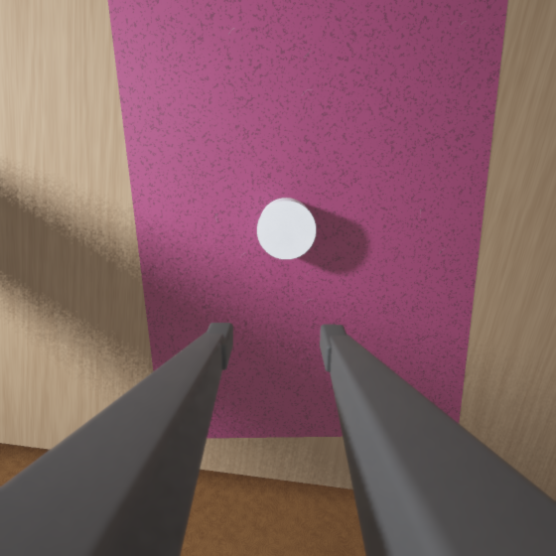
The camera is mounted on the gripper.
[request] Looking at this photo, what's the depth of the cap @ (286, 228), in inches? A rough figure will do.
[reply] 11
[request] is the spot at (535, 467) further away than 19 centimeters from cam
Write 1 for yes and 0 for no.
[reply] 1
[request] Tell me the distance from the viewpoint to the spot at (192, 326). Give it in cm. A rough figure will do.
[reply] 32
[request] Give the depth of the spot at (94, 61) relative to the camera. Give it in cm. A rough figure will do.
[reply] 27
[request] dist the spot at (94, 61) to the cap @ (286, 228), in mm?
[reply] 177
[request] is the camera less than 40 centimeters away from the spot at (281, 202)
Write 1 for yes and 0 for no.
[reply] 1
